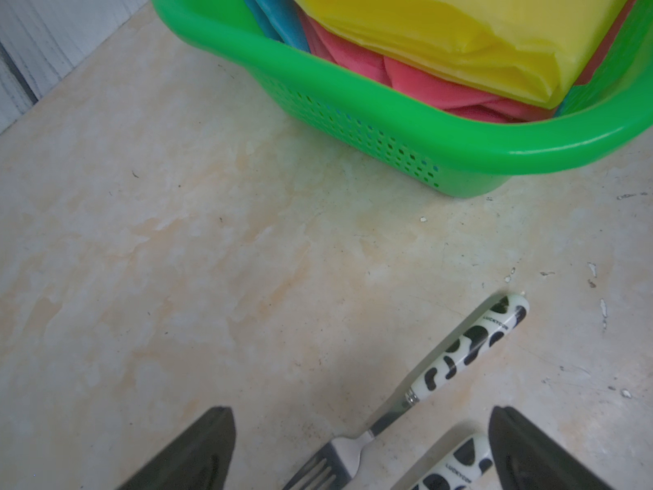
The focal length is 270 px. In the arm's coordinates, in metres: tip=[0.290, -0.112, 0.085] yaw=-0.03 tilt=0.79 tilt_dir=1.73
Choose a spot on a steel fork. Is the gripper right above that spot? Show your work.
Steel fork: pixel (466, 348)
Going straight down, the gripper lands at: (372, 384)
Offset right in the image: about 0.053 m
Offset up in the image: about 0.019 m
Image right, in the arm's axes = (cos(yaw), sin(yaw)) = (cos(-0.03), sin(-0.03)) = (1.000, -0.030)
Image up, in the arm's axes = (-sin(yaw), cos(yaw)) = (0.030, 1.000)
Move = offset right * image right + offset up * image up = 0.053 * (1.000, -0.030) + 0.019 * (0.030, 1.000) = (0.054, 0.017) m
Goal = tip + move = (0.290, -0.112) + (0.054, 0.017) = (0.344, -0.095) m
Length of the move = sqrt(0.054^2 + 0.017^2) = 0.057 m
Lined up (within 0.02 m)? 0.057 >= 0.02, so no
